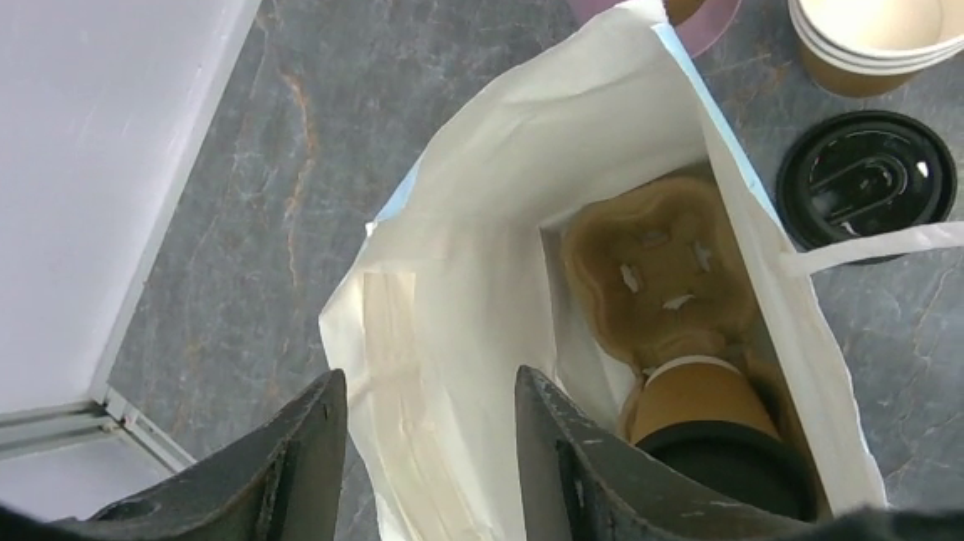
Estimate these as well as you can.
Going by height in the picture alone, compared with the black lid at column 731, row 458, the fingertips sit higher.
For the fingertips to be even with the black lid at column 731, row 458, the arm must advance 5.0 cm.
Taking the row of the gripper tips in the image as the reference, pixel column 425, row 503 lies below it.
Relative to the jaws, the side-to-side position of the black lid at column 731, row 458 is 13.1 cm to the right.
